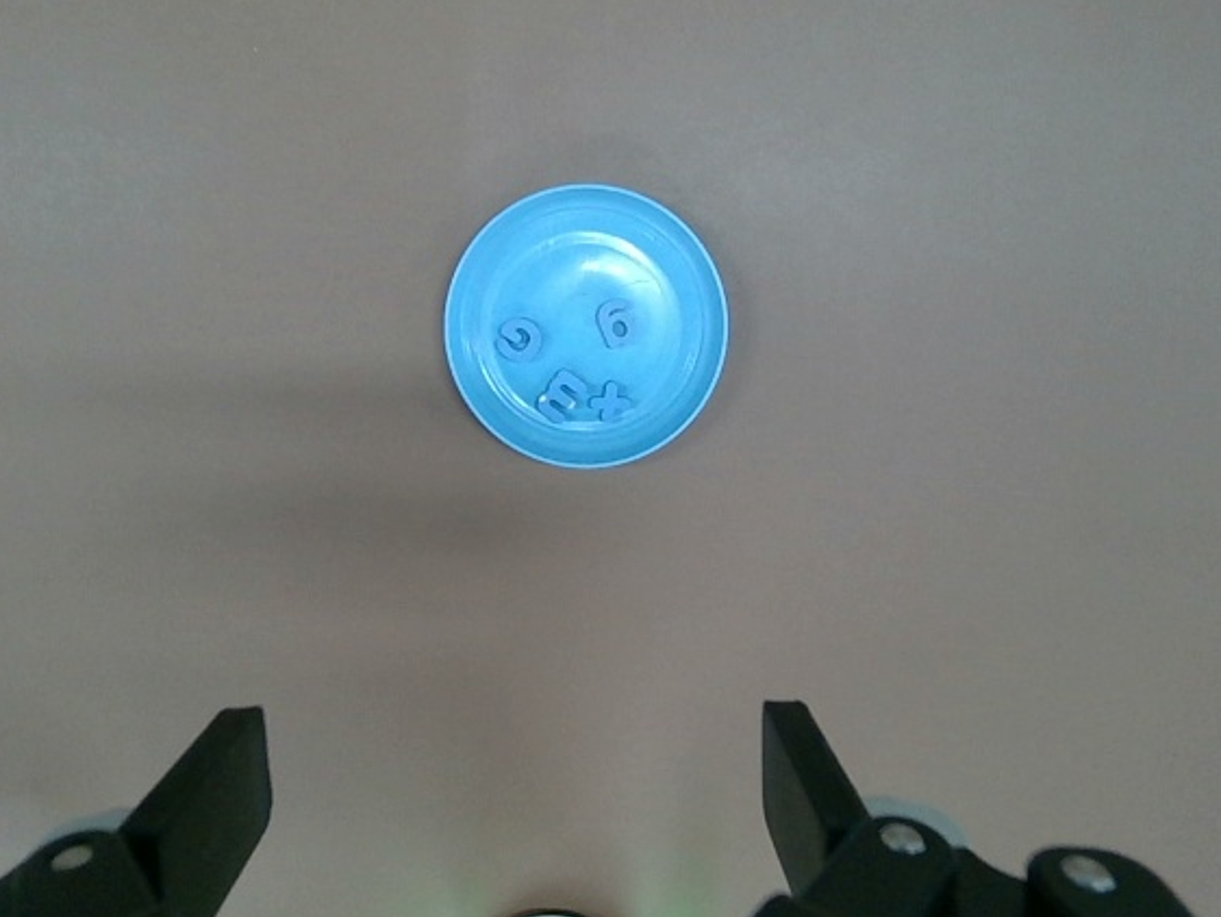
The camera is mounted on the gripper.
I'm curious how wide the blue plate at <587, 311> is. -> 7.7 in
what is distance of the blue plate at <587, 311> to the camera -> 23.7 in
